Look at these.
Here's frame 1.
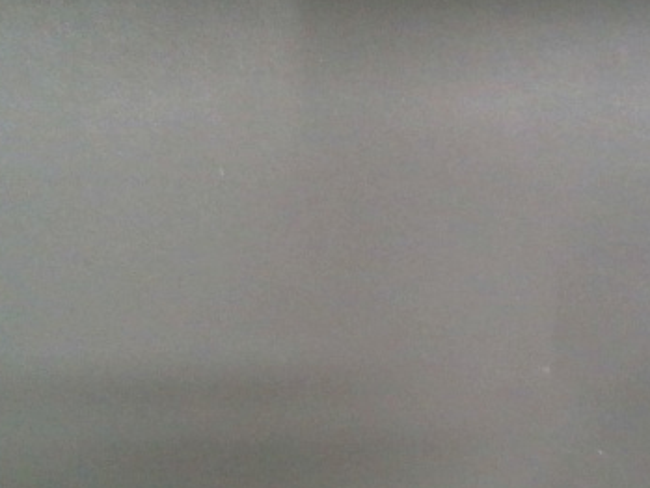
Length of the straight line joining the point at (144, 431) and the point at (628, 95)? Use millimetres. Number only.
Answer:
486
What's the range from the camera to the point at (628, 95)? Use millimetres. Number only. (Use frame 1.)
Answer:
546
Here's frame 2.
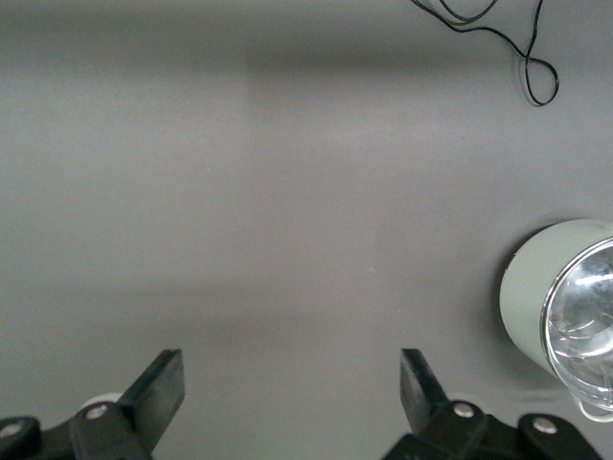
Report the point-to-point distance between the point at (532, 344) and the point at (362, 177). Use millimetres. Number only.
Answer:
346
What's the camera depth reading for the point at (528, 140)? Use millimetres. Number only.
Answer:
581
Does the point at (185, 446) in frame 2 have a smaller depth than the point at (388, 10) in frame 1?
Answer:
nope
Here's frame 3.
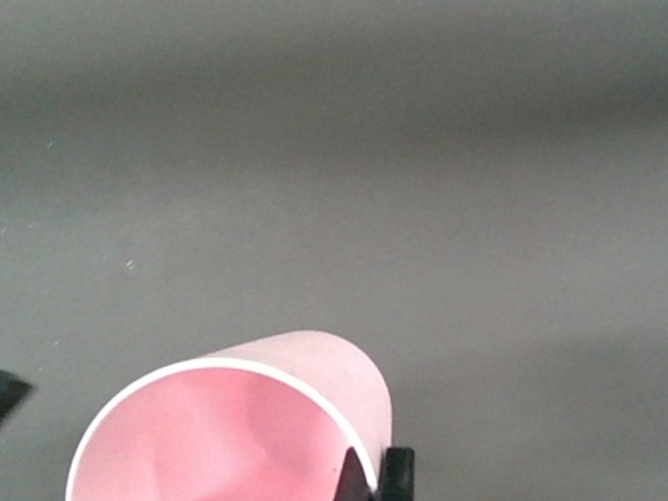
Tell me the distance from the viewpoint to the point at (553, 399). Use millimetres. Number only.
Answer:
419
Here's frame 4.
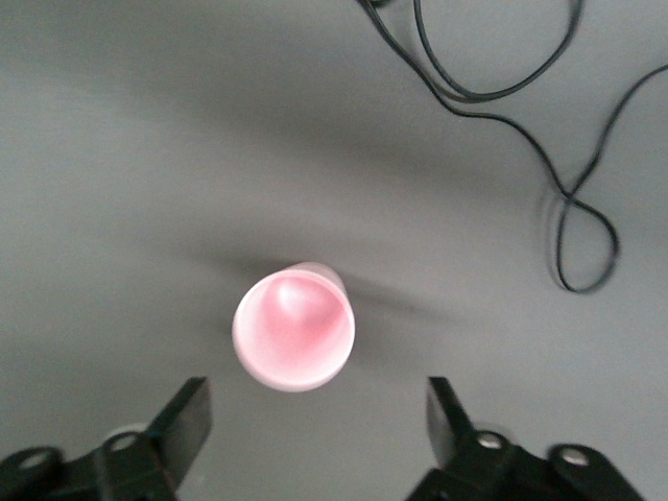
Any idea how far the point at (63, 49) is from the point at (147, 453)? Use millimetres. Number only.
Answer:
345
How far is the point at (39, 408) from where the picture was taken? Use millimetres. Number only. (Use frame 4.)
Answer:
366
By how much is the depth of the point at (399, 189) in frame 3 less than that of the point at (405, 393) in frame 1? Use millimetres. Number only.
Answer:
152
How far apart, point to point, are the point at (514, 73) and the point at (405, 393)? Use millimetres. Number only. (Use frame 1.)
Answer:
274
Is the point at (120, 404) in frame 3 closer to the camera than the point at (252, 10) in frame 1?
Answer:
yep
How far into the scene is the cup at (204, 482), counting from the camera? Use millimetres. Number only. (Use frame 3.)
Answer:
191
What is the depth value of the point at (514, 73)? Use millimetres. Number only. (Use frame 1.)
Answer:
558
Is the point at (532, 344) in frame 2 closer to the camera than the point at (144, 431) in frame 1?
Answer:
yep
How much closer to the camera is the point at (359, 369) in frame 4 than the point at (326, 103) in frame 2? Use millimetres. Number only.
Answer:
231
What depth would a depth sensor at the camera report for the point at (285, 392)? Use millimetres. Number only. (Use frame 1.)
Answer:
609
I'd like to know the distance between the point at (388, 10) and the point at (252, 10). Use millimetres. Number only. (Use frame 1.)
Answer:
106
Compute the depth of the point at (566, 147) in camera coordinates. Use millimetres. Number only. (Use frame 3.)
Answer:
420
